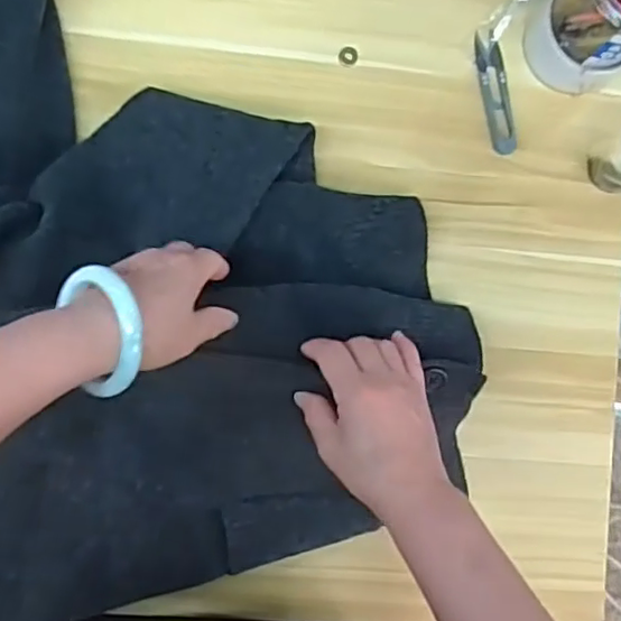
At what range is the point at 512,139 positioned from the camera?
0.54 metres

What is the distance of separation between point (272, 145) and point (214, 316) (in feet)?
0.51

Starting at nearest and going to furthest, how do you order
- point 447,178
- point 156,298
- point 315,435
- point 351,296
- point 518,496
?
point 156,298
point 315,435
point 351,296
point 447,178
point 518,496

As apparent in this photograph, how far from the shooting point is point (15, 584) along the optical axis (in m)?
0.45

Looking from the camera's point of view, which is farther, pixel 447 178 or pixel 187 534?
pixel 447 178

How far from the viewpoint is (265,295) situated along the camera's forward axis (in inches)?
18.55

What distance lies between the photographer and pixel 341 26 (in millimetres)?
545

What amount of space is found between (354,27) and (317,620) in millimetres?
481

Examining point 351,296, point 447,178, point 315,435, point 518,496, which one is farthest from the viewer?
point 518,496

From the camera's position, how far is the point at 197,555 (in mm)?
464

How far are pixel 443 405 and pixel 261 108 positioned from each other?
278 mm

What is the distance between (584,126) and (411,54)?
155 mm

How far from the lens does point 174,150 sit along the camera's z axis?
49.9 cm

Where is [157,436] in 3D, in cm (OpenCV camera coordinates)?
(-10.4, 8.6, 44.7)

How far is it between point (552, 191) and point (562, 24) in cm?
12.7

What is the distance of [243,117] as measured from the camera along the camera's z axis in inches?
19.72

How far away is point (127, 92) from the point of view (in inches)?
20.34

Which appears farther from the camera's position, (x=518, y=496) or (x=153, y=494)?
(x=518, y=496)

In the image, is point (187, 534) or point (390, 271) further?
point (390, 271)

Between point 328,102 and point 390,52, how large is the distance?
6.7 centimetres

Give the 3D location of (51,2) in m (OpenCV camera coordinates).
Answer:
(-0.200, -0.237, 0.508)

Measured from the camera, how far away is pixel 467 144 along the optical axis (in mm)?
540

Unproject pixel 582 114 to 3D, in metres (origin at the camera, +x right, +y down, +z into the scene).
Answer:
(0.225, -0.162, 0.545)
